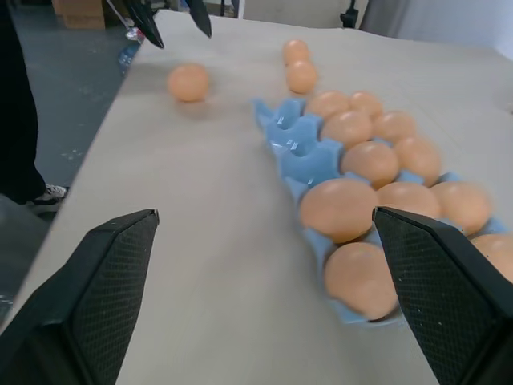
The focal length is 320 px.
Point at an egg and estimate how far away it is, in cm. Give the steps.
Position in the image: (357, 273)
Opposite edges: (348, 244), (368, 318)
Apparent size = √((368 - 348)² + (318 - 244)²) = 77 px
Real size ≈ 4.1 cm
Distance from the camera = focal length × real size / apparent size = 320 × 4.1 / 77 = 17.0 cm
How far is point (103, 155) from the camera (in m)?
0.28
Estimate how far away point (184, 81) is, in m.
0.34
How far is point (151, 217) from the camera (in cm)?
9.7
